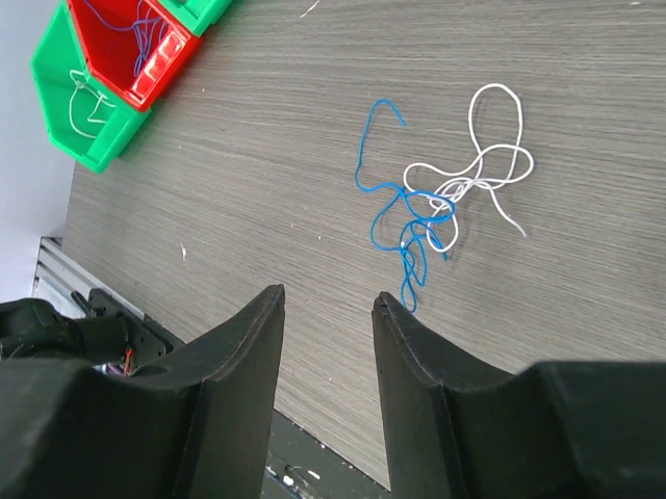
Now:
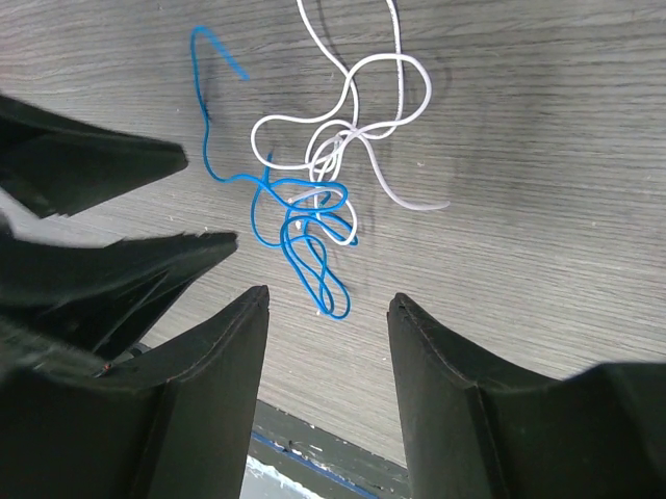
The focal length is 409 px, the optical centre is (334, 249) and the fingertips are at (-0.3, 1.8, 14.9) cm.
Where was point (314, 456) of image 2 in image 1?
[306, 487]
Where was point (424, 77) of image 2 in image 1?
[530, 161]
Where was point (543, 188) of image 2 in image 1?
[587, 242]
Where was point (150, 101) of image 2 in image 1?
[327, 142]
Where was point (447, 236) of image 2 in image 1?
[514, 267]
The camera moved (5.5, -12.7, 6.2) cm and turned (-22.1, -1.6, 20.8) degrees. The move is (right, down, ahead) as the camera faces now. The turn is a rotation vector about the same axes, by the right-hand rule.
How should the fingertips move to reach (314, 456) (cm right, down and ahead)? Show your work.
Match in image 1: (306, 487)
Lens distortion: small
Corrected for the turn = (306, 487) rotated by (22.1, 1.6, -20.8) degrees = (369, 304)
Shift in y = 304 - 456 = -152 px
Pixels from centre = 304 - 249 = 55 px
Depth = (focal length * move down - pixels from centre * move ahead) / shift = (409 * (-12.7) - 55 * 6.2) / (-152) = (-5194.3 - 341) / (-152) = -5535.3 / (-152) = 36.4 cm
Right of the camera: about -1.8 cm
Down from the camera: about 18.7 cm
From the fingertips = (right, down, depth) - fingertips = (-1.8, 18.7, 36.4) - (-0.3, 1.8, 14.9) = (-1.5, 16.9, 21.5) cm
Would closing now pinch that exact spot? no
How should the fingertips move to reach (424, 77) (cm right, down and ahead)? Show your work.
Match in image 1: (530, 161)
Lens distortion: small
Corrected for the turn = (530, 161) rotated by (22.1, 1.6, -20.8) degrees = (502, -119)
Shift in y = -119 - 77 = -196 px
Pixels from centre = -119 - 249 = -368 px
Depth = (focal length * move down - pixels from centre * move ahead) / shift = (409 * (-12.7) - (-368) * 6.2) / (-196) = (-5194.3 - (-2281.6)) / (-196) = -2912.7 / (-196) = 14.9 cm
Right of the camera = (x - centre x) * depth / focal length = (424 - 334) * 14.9 / 409 = 3.3 cm
Down from the camera = (y - centre y) * depth / focal length = (77 - 249) * 14.9 / 409 = -6.3 cm
From the fingertips = (right, down, depth) - fingertips = (3.3, -6.3, 14.9) - (-0.3, 1.8, 14.9) = (3.6, -8.1, 0.0) cm
Would closing now pinch that exact spot? no
